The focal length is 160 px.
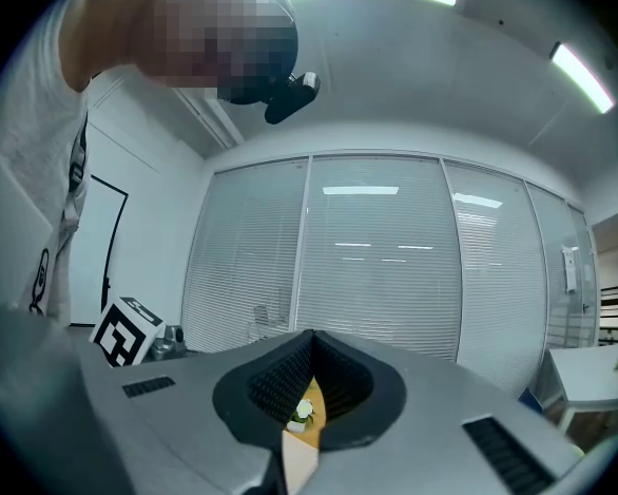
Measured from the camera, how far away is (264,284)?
1.10m

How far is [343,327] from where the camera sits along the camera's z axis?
0.90 meters

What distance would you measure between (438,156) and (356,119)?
33.44 inches

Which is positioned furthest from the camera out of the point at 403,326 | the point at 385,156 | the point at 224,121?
the point at 224,121

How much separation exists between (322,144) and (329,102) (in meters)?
0.74

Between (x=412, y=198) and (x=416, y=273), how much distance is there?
0.53m

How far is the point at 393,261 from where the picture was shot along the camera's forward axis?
3.053 ft

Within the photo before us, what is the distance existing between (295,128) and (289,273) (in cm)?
148.3

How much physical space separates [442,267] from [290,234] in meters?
1.06

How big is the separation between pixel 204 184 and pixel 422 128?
237.5 cm

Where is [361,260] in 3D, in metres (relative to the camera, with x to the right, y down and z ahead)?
(0.332, 0.081, 0.982)

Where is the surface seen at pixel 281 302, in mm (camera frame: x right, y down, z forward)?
(-190, 373, 1043)

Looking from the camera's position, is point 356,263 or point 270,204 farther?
point 270,204

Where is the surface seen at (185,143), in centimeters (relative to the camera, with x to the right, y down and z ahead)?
(-145.9, -122.0, 138.8)

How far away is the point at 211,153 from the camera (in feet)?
5.60

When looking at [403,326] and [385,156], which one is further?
[385,156]

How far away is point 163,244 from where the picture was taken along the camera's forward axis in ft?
4.20

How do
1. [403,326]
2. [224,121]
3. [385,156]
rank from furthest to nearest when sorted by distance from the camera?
[224,121]
[385,156]
[403,326]

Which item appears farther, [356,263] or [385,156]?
[385,156]

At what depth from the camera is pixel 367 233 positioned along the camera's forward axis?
1013 millimetres

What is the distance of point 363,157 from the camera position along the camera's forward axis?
1161 millimetres

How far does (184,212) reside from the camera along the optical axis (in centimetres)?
147.6

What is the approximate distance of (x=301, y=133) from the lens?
1399 millimetres
